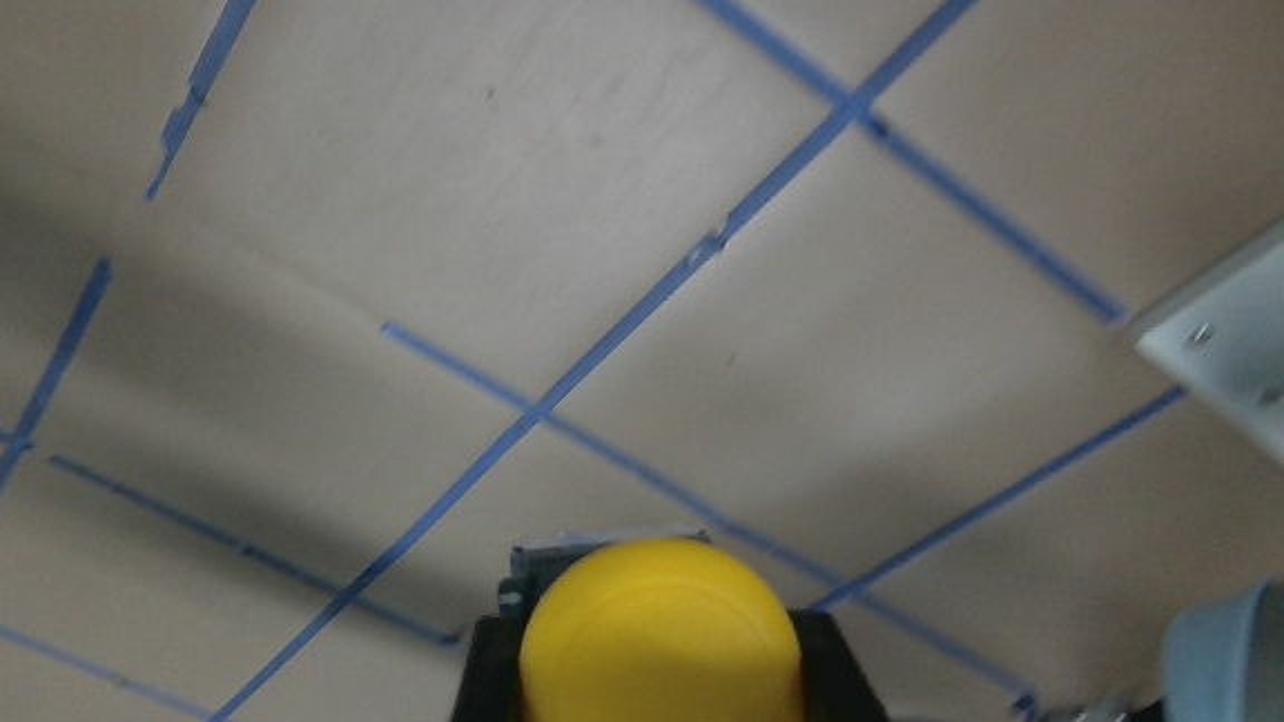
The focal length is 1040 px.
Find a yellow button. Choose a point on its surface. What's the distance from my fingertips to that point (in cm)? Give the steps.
Where the fingertips would meet: at (651, 676), depth ≈ 16.0 cm
Yellow button: at (663, 683), depth ≈ 13.8 cm
Forward = object depth − fingertip depth = 13.8 − 16.0 = -2.2 cm
Right of the fingertips ≈ 0.0 cm
Down from the fingertips ≈ -0.7 cm
Straight-line distance = √(forward² + right² + down²) = √((-2.2)² + 0.0² + (-0.7)²) = 2.3 cm
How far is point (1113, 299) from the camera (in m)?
0.466
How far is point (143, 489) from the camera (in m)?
0.574
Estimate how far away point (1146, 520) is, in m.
0.533
